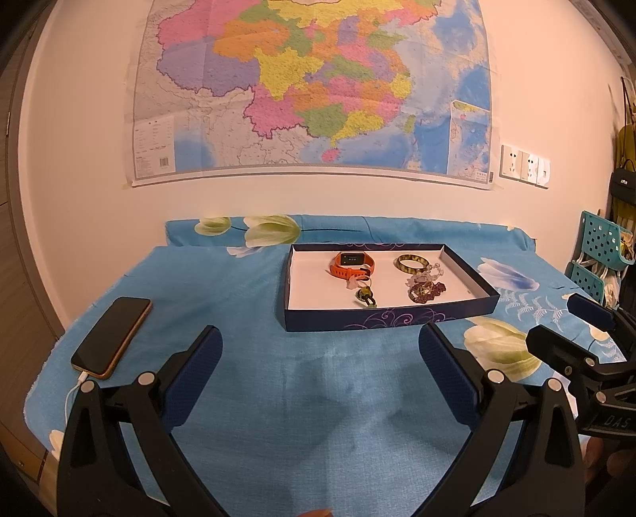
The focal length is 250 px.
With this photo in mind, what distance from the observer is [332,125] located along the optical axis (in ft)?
1.482

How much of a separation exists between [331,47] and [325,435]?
615 millimetres

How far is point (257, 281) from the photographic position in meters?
0.361

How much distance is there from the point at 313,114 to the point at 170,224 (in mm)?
410

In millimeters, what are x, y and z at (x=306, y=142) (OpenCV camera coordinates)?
(-28, -236, 465)

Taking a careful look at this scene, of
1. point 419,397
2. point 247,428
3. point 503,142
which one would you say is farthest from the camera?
point 503,142

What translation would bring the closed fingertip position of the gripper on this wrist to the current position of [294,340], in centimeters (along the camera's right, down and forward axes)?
(-2.7, 5.7, 12.7)

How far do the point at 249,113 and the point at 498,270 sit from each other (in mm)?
607

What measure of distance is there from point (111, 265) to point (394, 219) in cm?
83.1

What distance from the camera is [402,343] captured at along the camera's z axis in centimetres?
25.2

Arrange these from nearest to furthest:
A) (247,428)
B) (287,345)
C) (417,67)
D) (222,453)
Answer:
1. (222,453)
2. (247,428)
3. (287,345)
4. (417,67)

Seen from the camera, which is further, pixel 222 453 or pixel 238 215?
pixel 238 215

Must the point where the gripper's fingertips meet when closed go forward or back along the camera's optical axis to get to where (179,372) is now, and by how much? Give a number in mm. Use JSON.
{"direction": "back", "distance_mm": 64}

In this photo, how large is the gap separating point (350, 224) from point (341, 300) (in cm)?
23.7

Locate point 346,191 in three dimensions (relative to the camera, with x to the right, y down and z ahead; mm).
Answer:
(58, -140, 513)

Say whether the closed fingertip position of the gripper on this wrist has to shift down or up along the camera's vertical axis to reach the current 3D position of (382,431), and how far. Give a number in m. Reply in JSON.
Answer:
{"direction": "down", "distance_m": 0.107}

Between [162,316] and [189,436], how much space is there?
0.181 m

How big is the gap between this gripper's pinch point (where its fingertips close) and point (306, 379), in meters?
0.113

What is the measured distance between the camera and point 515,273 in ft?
1.273

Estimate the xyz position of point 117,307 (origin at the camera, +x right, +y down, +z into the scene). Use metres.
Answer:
(-0.292, 0.073, 0.258)

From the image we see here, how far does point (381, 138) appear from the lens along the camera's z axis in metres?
0.464

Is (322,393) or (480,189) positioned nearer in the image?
(322,393)

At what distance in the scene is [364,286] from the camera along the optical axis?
0.338 metres

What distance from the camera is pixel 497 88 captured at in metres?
0.390

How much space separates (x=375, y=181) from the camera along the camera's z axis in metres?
0.506

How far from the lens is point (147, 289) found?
1.045ft

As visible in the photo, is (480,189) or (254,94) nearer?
(254,94)
